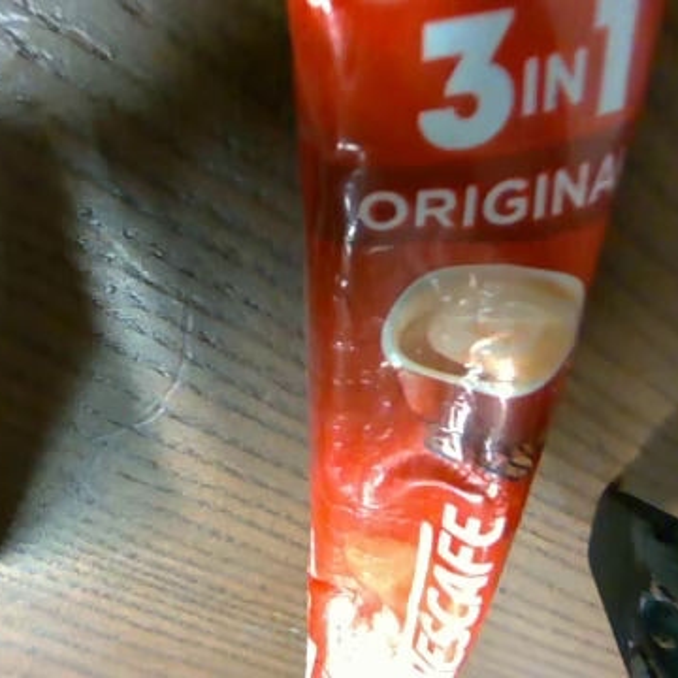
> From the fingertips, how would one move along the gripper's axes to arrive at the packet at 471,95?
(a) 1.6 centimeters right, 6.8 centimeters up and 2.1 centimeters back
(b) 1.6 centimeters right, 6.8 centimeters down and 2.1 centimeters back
(a)
